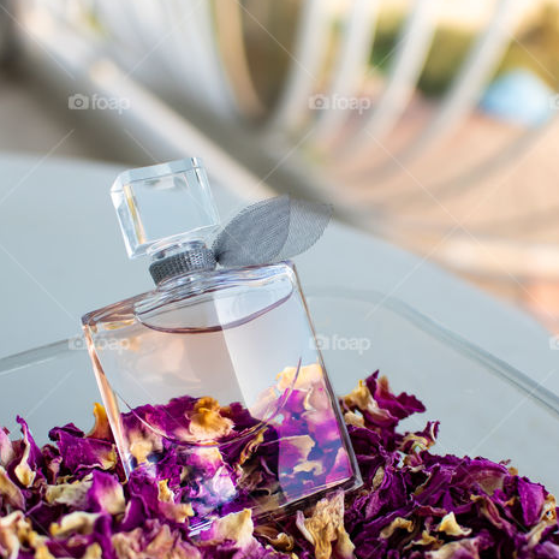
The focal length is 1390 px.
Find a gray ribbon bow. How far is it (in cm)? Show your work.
Position in the image: (254, 237)
Edges: (150, 273), (331, 210)
Size in the image = sqrt((331 - 150)^2 + (273 - 210)^2) = 192 px
True size ≈ 2.9 cm
Distance = focal length * true size / size in the image = 1390 * 2.9 / 192 = 21.0 cm
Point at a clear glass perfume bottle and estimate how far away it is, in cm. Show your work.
Position in the image: (212, 361)
Edges: (132, 170), (277, 509)
Size in the image = sqrt((277 - 132)^2 + (509 - 170)^2) = 369 px
True size ≈ 5.3 cm
Distance = focal length * true size / size in the image = 1390 * 5.3 / 369 = 20.0 cm
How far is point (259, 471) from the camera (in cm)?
19.8
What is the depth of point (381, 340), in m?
0.234
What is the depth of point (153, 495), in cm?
18.5
